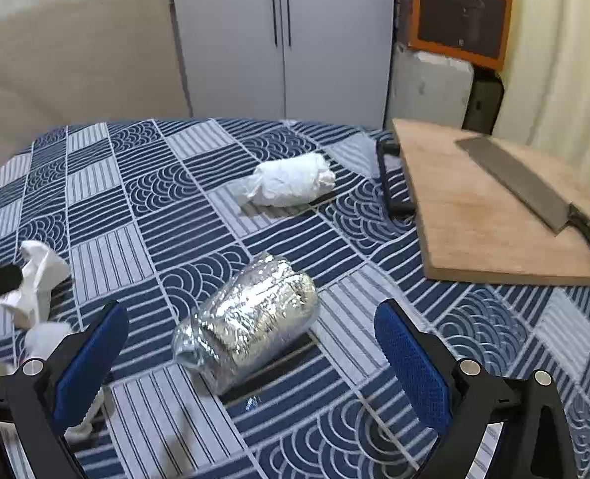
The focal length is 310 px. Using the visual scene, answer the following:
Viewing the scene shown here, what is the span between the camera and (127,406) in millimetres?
155

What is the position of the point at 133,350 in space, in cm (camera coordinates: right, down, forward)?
(-10.9, 8.0, 18.3)

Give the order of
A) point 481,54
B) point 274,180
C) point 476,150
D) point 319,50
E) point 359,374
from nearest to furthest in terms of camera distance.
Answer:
point 359,374 < point 274,180 < point 476,150 < point 481,54 < point 319,50

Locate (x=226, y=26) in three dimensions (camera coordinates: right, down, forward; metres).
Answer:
(-0.277, -0.962, 1.110)

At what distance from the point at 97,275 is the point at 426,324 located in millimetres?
268

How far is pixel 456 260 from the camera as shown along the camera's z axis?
0.739 ft

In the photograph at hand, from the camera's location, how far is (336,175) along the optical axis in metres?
0.321

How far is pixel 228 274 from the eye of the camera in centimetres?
23.2

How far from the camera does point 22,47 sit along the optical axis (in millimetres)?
295

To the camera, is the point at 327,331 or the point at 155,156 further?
the point at 155,156

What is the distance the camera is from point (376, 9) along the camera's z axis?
3.333 feet

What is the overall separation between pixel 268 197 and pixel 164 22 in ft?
3.119

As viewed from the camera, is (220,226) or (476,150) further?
(476,150)

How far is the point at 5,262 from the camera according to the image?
8.62 inches

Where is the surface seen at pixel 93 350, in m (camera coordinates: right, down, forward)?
(-0.060, 0.035, 0.074)

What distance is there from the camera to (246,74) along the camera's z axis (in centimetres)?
129.2

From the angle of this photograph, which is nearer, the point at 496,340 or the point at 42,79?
the point at 496,340

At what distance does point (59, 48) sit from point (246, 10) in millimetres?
954

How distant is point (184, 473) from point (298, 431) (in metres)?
0.072

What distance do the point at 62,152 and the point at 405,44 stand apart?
1.194 metres

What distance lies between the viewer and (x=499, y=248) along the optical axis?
9.17 inches

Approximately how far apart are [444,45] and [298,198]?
108.6 centimetres

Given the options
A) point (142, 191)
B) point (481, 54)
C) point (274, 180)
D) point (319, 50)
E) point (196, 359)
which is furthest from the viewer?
point (319, 50)
